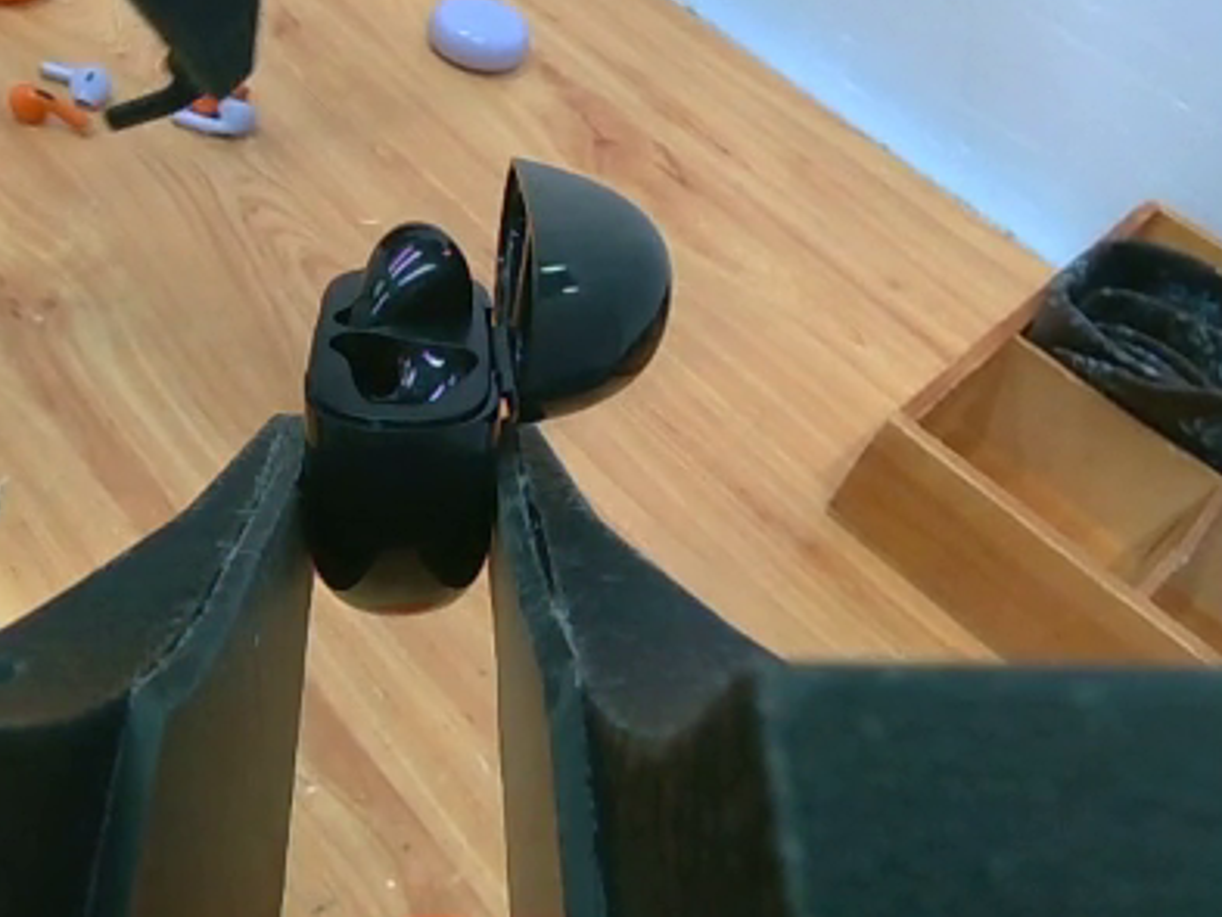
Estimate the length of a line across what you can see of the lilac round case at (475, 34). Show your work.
Physical size ≈ 4.6 cm
Edge pixels: (430, 34), (527, 34)
Apparent size = 527 - 430 = 97 px
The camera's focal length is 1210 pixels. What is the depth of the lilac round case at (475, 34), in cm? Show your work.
Distance = focal length × physical size / apparent size = 1210 × 4.6 / 97 = 57.4 cm
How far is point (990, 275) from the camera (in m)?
0.561
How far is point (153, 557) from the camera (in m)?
0.100
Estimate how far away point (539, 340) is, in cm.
11.9
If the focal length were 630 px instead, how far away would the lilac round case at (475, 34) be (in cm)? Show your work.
Distance = focal length × physical size / apparent size = 630 × 4.6 / 97 = 29.9 cm
